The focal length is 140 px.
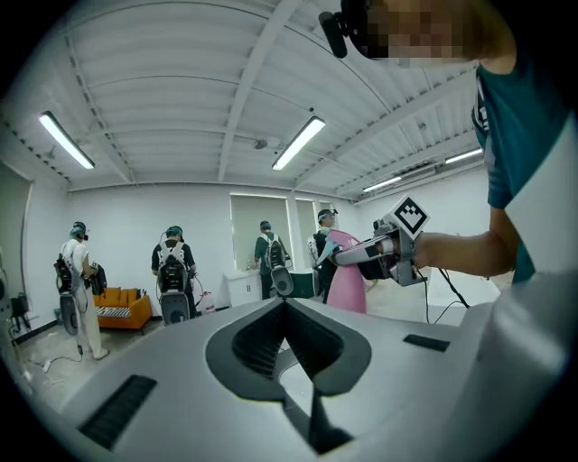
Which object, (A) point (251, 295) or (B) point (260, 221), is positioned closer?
(A) point (251, 295)

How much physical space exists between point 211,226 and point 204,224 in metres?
0.166

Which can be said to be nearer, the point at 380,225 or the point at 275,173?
the point at 380,225

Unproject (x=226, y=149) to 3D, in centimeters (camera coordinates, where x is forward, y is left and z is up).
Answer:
(179.0, 96.1, 125.5)

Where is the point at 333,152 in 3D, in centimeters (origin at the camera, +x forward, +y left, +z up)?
(243.6, -88.9, 159.2)

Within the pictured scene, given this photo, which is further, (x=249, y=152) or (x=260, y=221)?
(x=260, y=221)

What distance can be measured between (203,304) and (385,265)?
3053 mm

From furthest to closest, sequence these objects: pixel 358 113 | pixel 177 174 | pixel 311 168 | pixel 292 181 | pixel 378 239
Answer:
pixel 292 181 > pixel 311 168 > pixel 177 174 > pixel 358 113 > pixel 378 239

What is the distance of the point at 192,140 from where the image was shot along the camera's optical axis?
63.18 inches

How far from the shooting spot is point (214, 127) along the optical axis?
148.9 centimetres

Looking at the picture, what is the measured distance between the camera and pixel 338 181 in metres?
3.935

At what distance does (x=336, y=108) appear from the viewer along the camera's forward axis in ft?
4.702

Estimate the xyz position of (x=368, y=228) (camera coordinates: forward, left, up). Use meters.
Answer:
(4.825, -3.030, 0.098)

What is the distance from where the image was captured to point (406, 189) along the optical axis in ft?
11.538

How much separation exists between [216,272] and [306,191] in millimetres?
3187

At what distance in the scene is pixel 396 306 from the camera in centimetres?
191.8

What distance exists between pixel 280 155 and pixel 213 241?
2.184m

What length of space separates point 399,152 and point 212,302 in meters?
5.223

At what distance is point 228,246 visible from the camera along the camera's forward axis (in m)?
2.887

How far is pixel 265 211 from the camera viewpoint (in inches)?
138.19

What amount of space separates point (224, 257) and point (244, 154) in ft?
7.048

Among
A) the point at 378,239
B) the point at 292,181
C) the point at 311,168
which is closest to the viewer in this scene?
the point at 378,239

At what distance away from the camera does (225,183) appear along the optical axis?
3.000m
